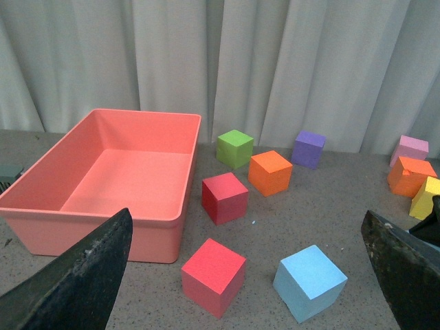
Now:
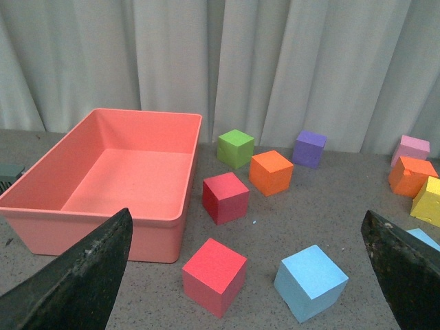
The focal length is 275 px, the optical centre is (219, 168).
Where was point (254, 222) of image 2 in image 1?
[253, 222]
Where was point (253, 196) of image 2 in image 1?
[252, 197]
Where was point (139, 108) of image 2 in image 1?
[139, 108]
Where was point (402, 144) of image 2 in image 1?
[401, 144]
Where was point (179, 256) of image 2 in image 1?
[178, 256]
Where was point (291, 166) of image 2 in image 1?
[290, 166]
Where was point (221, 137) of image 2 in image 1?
[220, 137]
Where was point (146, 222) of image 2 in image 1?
[145, 222]
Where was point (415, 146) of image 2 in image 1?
[414, 146]
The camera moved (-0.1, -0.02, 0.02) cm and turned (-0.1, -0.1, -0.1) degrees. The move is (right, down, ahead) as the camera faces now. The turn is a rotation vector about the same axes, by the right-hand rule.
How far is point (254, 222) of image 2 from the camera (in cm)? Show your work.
Match in image 1: (253, 222)
Lens distortion: small
Corrected for the turn = (253, 222) rotated by (0.1, 0.1, 0.1) degrees = (253, 222)
Parallax in x = 253 - 254 = -1 px, too small to triangulate
Depth ≈ 48.9 cm
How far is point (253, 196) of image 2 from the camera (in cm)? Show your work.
Match in image 1: (252, 197)
Lens distortion: small
Corrected for the turn = (252, 197) rotated by (0.1, 0.1, 0.1) degrees = (252, 197)
Parallax in x = 252 - 253 = -1 px, too small to triangulate
Depth ≈ 54.8 cm
